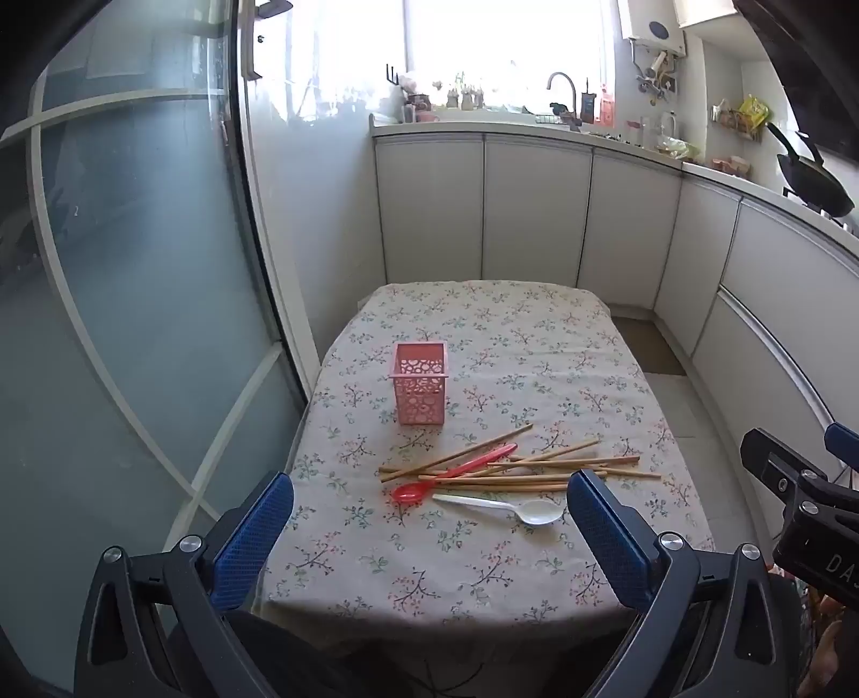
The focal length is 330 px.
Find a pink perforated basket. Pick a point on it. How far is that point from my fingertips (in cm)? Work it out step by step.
Where the fingertips would meet: pixel (431, 463), depth ≈ 13.1 cm
Pink perforated basket: pixel (428, 379), depth ≈ 43.8 cm
Forward = object depth - fingertip depth = 43.8 - 13.1 = 30.7 cm
Right of the fingertips ≈ -0.4 cm
Down from the fingertips ≈ -3.2 cm
Total distance = √(forward² + right² + down²) = √(30.7² + (-0.4)² + (-3.2)²) = 30.9 cm
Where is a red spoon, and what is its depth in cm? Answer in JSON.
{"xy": [409, 493], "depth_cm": 40.2}
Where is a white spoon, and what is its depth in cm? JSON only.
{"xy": [535, 512], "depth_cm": 37.4}
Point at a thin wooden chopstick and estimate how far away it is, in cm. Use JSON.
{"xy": [475, 446], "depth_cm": 45.5}
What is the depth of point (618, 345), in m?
0.64
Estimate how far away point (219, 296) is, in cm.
32.1
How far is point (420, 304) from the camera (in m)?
0.79
